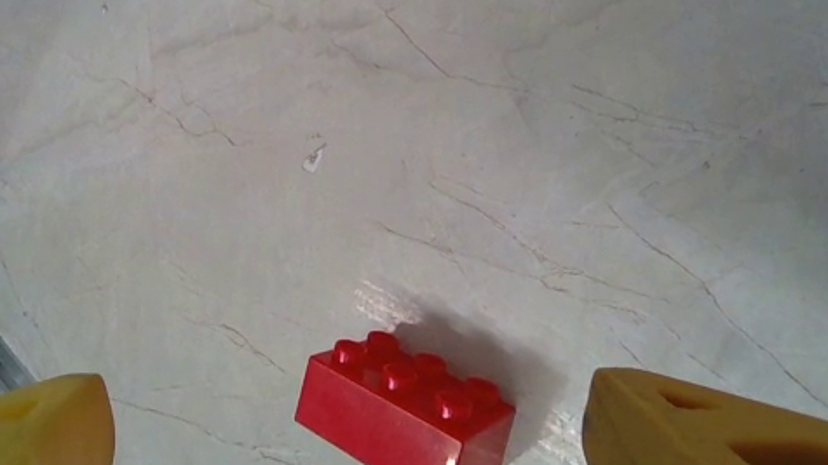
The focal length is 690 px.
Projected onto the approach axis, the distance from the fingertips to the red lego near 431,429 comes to 0.048 m.
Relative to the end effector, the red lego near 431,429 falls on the right.
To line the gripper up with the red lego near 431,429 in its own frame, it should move 0.021 m to the right and 0.058 m down.
